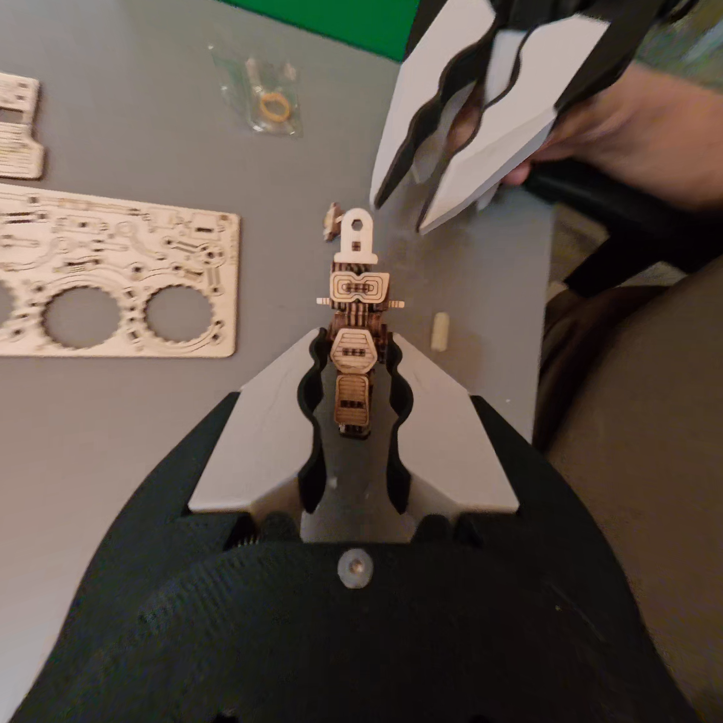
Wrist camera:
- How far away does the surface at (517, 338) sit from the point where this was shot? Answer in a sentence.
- The camera is separated from the surface at (517, 338) by 22.1 cm.
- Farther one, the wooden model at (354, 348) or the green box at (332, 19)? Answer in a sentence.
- Of the wooden model at (354, 348) and the green box at (332, 19), the more distant from the viewpoint is the green box.
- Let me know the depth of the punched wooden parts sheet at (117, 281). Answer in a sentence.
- The depth of the punched wooden parts sheet at (117, 281) is 15.6 cm.
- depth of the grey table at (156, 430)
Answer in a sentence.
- Relative to the camera, the grey table at (156, 430) sits at a depth of 14.6 cm.
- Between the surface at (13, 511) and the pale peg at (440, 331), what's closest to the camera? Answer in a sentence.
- Checking the surface at (13, 511) against the pale peg at (440, 331), the one with less depth is the surface at (13, 511).
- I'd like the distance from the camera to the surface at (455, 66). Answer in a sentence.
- Relative to the camera, the surface at (455, 66) sits at a depth of 13.2 cm.
